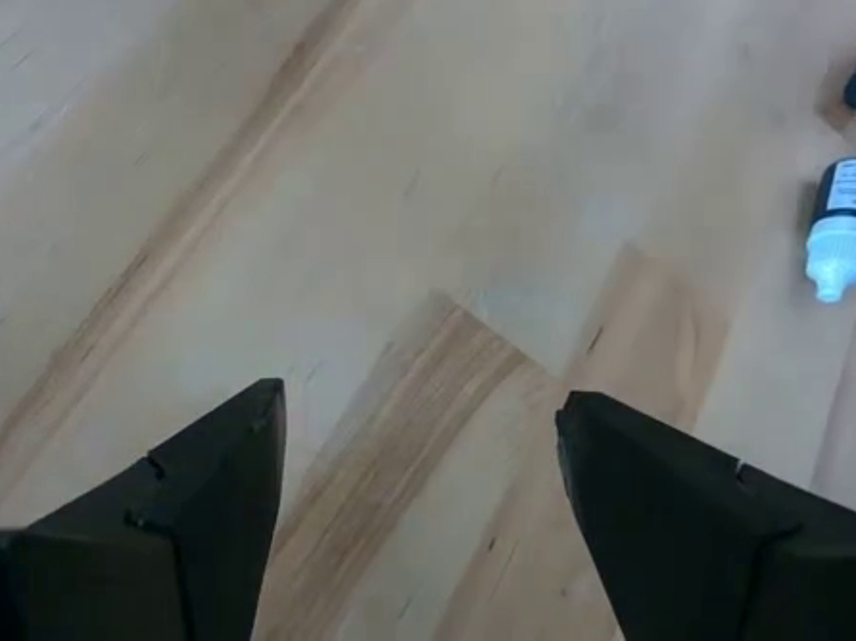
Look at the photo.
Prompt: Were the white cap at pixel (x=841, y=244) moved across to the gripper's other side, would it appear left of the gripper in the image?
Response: yes

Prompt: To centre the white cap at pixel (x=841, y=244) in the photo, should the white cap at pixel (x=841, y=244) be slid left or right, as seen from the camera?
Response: left

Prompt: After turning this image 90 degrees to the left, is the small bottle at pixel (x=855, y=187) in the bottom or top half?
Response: top

